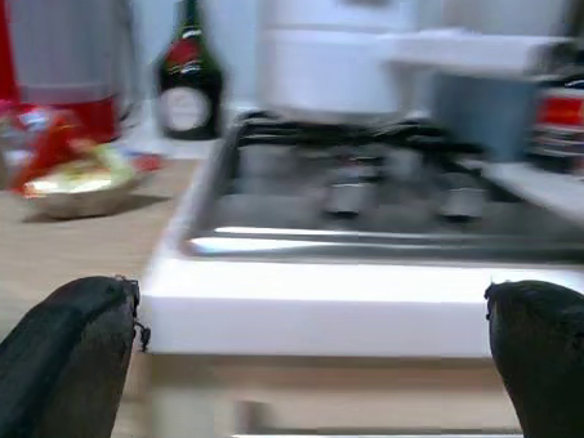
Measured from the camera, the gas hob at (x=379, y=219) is 0.331 m away.
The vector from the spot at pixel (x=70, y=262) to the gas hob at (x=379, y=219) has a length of 0.184 m.
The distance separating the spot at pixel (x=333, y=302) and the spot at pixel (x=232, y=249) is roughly 0.069 m.
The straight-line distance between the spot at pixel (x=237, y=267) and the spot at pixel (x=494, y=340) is 0.191 m.
